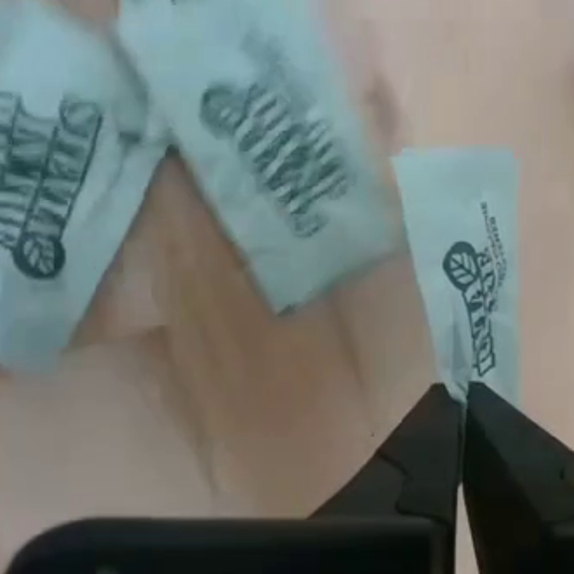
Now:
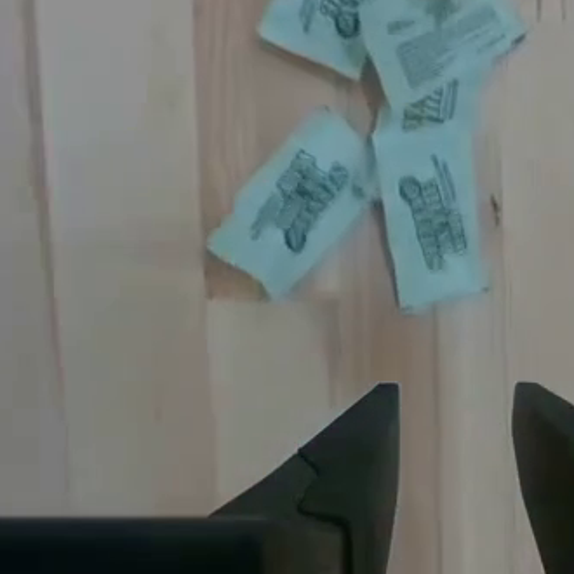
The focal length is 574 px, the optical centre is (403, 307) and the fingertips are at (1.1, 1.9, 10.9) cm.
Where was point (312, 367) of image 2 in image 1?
[158, 443]
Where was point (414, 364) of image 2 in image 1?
[325, 382]
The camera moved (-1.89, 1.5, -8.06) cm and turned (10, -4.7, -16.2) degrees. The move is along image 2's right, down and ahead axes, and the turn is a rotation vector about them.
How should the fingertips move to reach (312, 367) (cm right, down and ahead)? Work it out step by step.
Match in image 1: (158, 443)
Lens distortion: small
Corrected for the turn = (158, 443) rotated by (-10, 4.7, 16.2) degrees = (159, 476)
Parallax in x = 159 - 312 = -153 px
Pixels from centre = 159 - 403 = -244 px
Depth = (focal length * move right - pixels from centre * move ahead) / parallax = (574 * (-1.89) - (-244) * (-8.06)) / (-153) = (-1084.86 - 1966.64) / (-153) = -3051.5 / (-153) = 19.9 cm
Right of the camera = (x - centre x) * depth / focal length = (312 - 403) * 19.9 / 574 = -3.2 cm
Down from the camera = (y - centre y) * depth / focal length = (367 - 307) * 19.9 / 574 = 2.1 cm
From the fingertips = (right, down, depth) - fingertips = (-3.2, 2.1, 19.9) - (1.1, 1.9, 10.9) = (-4.3, 0.2, 9.0) cm
Is that point where the fingertips would close? no
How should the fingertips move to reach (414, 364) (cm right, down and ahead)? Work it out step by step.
Match in image 1: (325, 382)
Lens distortion: small
Corrected for the turn = (325, 382) rotated by (-10, 4.7, 16.2) degrees = (338, 466)
Parallax in y = 466 - 364 = 102 px
Pixels from centre = 466 - 307 = 159 px
Depth = (focal length * move down - pixels from centre * move ahead) / parallax = (574 * 1.5 - 159 * (-8.06)) / 102 = (861 - (-1281.54)) / 102 = 2142.54 / 102 = 21.0 cm
Right of the camera = (x - centre x) * depth / focal length = (414 - 403) * 21.0 / 574 = 0.4 cm
Down from the camera = (y - centre y) * depth / focal length = (364 - 307) * 21.0 / 574 = 2.1 cm
From the fingertips = (right, down, depth) - fingertips = (0.4, 2.1, 21.0) - (1.1, 1.9, 10.9) = (-0.7, 0.2, 10.1) cm
Is that point where the fingertips would close? no
